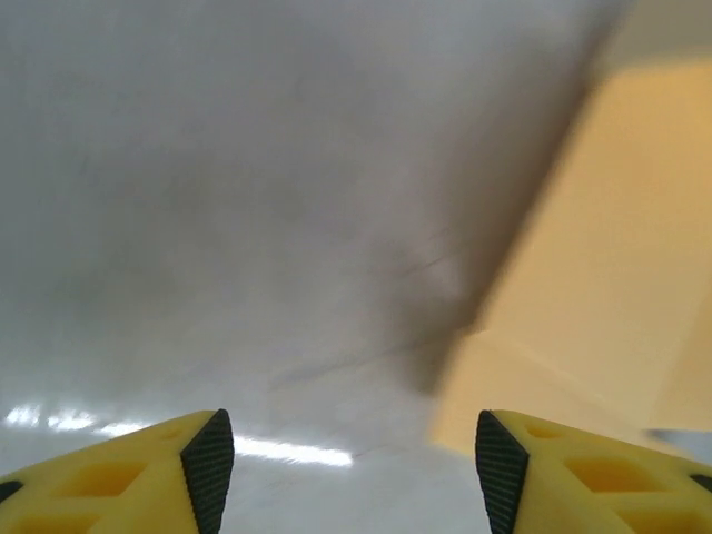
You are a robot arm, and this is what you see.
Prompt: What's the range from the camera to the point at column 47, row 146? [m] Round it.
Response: 0.11 meters

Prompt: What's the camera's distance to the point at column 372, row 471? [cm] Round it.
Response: 16 centimeters

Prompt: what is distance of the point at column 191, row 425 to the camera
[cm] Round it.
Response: 8 centimeters

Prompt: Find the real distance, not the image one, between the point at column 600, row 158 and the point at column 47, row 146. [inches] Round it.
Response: 8 inches

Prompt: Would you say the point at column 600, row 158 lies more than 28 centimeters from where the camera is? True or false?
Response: False

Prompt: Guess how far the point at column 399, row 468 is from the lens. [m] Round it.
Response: 0.17 meters

